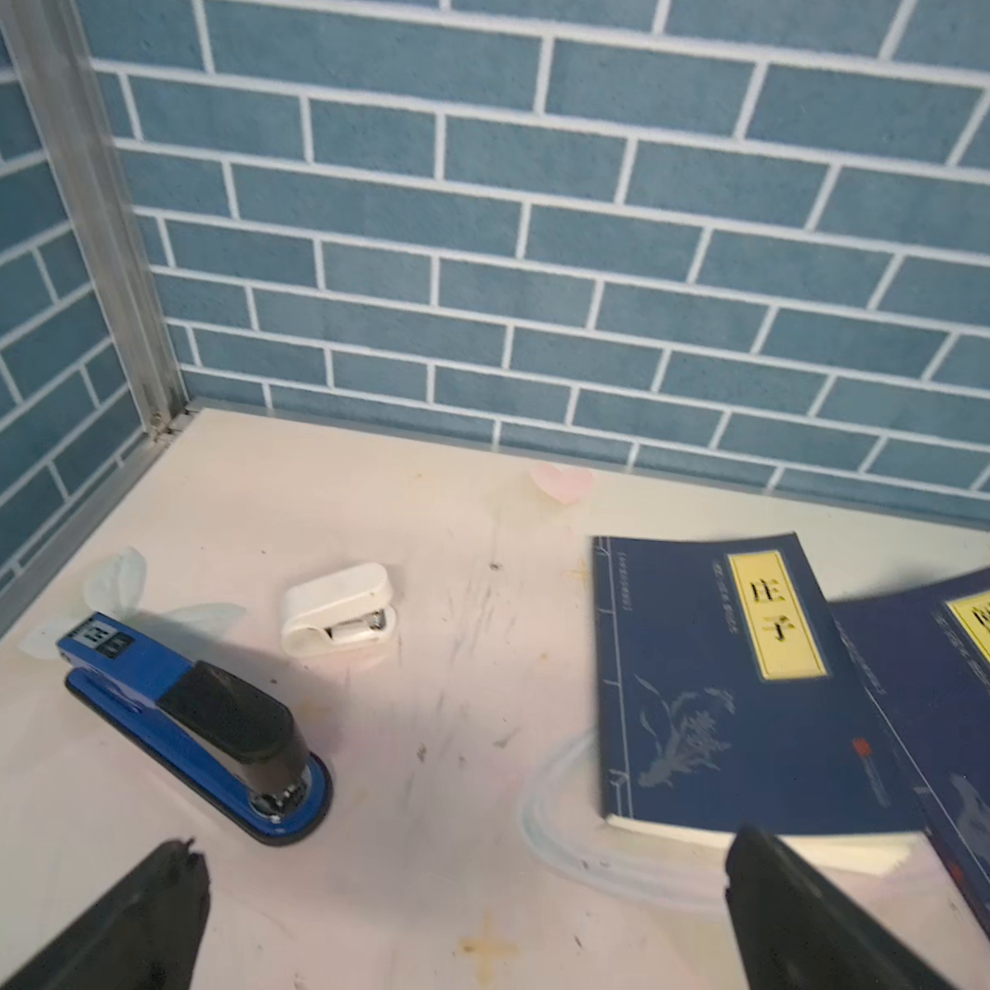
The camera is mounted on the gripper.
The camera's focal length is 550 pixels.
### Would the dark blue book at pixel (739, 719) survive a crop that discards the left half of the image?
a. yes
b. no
a

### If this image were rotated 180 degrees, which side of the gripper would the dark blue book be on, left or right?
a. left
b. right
a

